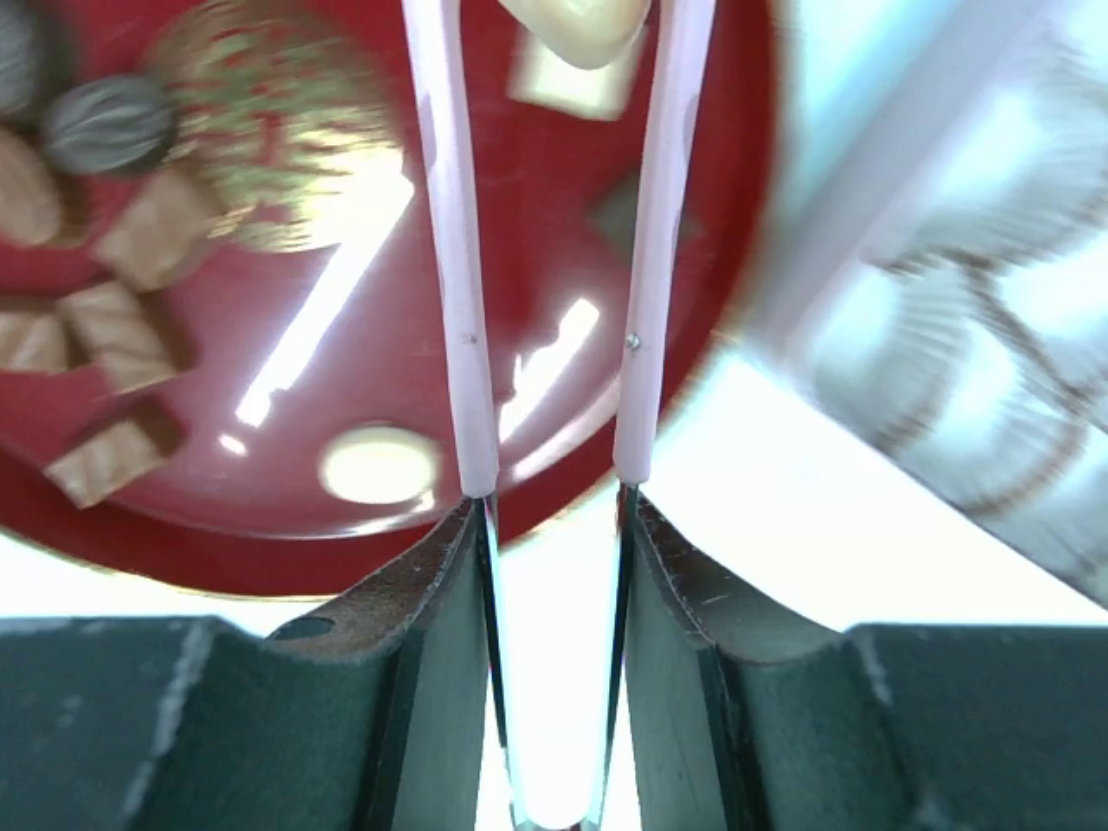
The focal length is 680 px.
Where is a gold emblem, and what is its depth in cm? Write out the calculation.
Location: (286, 122)
Endpoints: (175, 153), (380, 87)
Size in pixels = sqrt((380 - 175)^2 + (153 - 87)^2) = 215 px
Physical size ≈ 6.3 cm
Distance from the camera = focal length * physical size / size in pixels = 680 * 6.3 / 215 = 19.9 cm
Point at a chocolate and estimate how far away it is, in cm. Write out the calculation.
Location: (109, 128)
Endpoints: (42, 125), (173, 125)
Size in pixels = 173 - 42 = 131 px
Physical size ≈ 3.3 cm
Distance from the camera = focal length * physical size / size in pixels = 680 * 3.3 / 131 = 17.1 cm
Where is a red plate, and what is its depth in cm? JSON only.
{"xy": [244, 520], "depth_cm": 24.5}
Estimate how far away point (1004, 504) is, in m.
0.250
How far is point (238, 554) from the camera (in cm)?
24.0
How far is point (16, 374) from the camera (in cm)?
21.7
